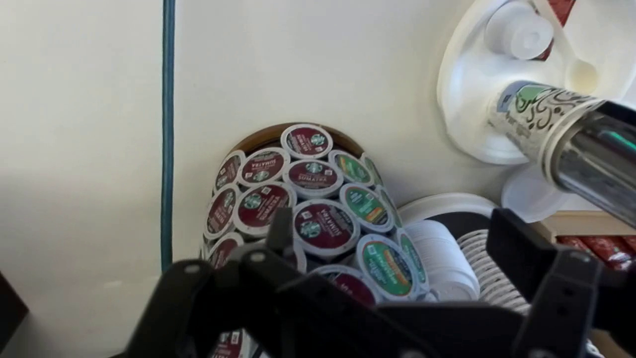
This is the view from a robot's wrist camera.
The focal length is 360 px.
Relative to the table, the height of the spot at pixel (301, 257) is 20.5 centimetres.
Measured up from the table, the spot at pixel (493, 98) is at 0.0 centimetres.
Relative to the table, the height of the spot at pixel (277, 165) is 8.5 centimetres.
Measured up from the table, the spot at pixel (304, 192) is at 13.5 centimetres.
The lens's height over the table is 36.8 centimetres.
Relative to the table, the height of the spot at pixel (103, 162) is 0.0 centimetres.
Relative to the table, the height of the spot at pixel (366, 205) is 14.0 centimetres.
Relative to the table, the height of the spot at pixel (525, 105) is 5.4 centimetres.
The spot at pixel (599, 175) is 15.4 centimetres above the table.
